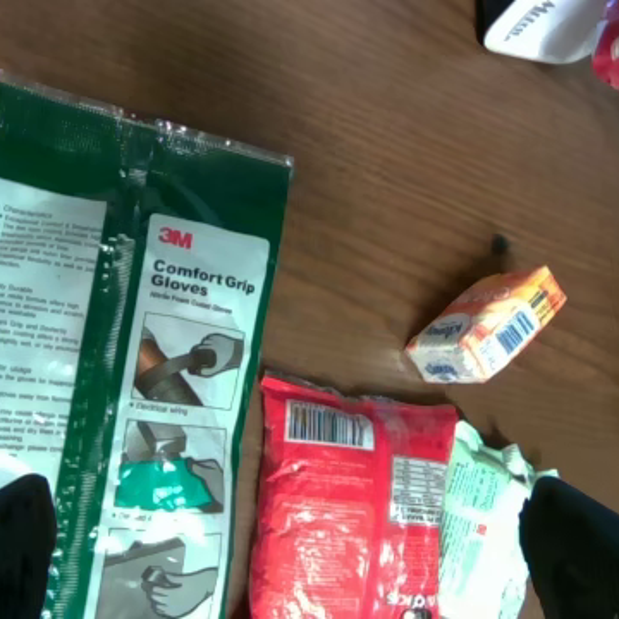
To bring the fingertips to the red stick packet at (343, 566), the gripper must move 0.03 m right, 0.15 m down and 0.11 m forward.
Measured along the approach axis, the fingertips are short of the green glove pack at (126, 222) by 0.18 m.
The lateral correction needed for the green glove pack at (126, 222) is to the left.
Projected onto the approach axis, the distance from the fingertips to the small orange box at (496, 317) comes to 0.18 m.
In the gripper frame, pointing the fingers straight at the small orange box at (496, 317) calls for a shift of 0.11 m right and 0.05 m down.
